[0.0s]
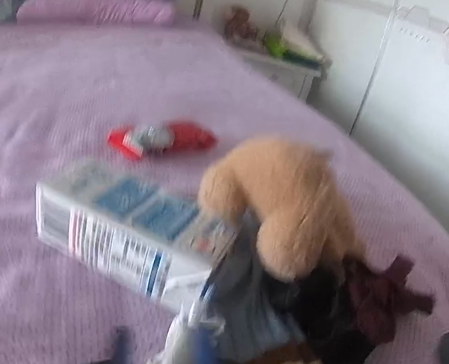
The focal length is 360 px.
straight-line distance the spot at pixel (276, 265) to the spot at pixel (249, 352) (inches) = 1.7
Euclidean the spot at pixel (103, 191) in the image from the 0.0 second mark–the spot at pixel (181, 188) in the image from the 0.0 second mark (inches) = 3.7
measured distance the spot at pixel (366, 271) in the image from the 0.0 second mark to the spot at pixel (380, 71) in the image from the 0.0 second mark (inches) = 56.8
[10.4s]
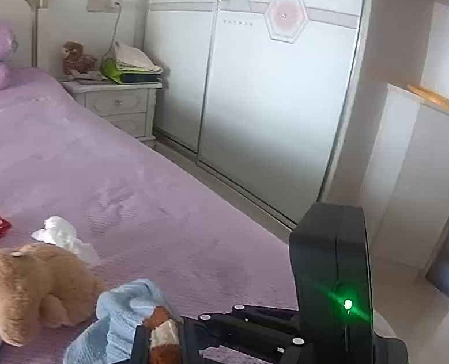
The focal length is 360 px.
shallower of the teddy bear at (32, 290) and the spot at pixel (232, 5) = teddy bear at (32, 290)
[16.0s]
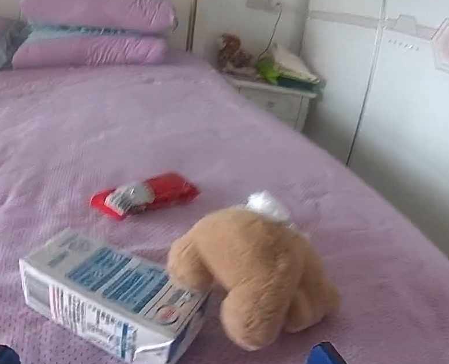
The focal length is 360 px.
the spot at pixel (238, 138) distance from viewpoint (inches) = 23.9
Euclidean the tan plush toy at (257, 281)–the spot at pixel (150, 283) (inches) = 2.8
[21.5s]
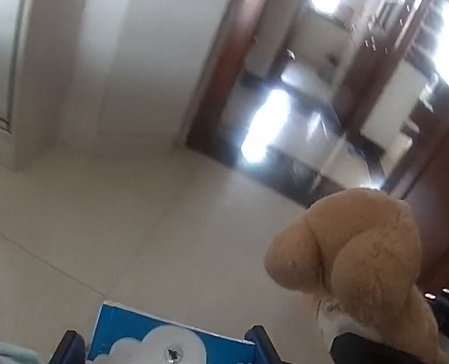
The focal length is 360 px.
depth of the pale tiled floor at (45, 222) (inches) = 32.2
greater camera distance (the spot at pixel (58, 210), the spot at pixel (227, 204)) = spot at pixel (227, 204)
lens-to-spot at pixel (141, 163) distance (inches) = 46.6
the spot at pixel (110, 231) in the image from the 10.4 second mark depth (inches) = 16.3
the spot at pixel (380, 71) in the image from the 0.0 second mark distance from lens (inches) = 54.1
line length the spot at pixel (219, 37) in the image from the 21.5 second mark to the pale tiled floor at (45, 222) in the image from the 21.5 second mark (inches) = 30.3
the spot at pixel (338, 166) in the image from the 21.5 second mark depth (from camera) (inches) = 79.6
